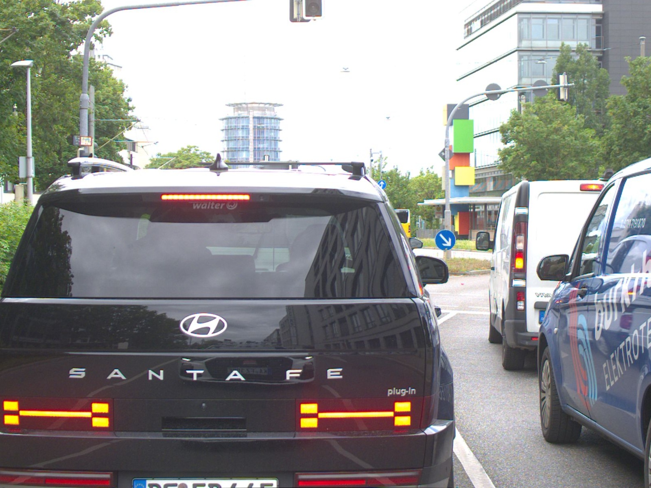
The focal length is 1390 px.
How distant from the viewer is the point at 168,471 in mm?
4877

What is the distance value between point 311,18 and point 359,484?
23.8 m

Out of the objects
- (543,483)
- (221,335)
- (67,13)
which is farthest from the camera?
(67,13)

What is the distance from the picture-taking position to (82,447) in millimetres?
4843

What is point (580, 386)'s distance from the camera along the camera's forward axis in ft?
28.8

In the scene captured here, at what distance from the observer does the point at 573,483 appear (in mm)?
8181

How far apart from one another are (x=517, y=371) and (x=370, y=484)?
9.47 meters

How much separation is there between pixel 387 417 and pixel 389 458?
150 millimetres

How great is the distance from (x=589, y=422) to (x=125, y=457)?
178 inches

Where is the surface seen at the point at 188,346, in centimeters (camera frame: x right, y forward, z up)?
(-47, 481, -35)

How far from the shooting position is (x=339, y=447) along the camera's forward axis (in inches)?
193

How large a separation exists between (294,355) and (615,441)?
360 centimetres

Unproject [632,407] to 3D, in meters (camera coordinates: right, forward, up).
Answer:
(1.58, 7.17, -0.83)

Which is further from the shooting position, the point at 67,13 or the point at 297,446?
the point at 67,13

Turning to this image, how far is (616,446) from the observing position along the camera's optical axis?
8.05 meters

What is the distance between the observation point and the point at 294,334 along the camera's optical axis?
4887mm

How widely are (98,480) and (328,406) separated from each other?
850 mm

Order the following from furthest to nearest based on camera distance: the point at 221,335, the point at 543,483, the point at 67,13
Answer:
the point at 67,13 > the point at 543,483 > the point at 221,335

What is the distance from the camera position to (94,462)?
4.96m

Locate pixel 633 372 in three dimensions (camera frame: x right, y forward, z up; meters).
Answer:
(1.58, 7.16, -0.66)

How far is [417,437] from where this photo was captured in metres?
5.02

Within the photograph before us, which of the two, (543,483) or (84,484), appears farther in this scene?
(543,483)

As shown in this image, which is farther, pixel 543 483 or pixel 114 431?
pixel 543 483
